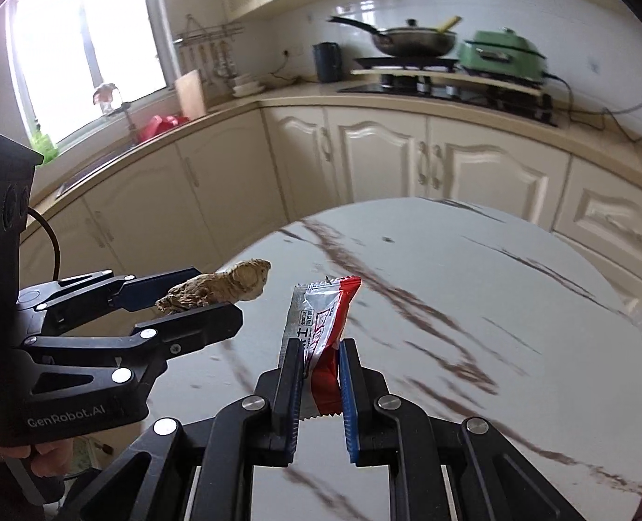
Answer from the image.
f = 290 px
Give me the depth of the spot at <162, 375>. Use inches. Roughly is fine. 10
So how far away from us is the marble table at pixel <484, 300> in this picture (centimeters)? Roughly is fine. 27
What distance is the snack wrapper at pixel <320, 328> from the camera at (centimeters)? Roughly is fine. 12
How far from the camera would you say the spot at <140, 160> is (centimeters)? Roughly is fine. 91
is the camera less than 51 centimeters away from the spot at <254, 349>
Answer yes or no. Yes.
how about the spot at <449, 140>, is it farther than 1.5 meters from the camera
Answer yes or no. No.
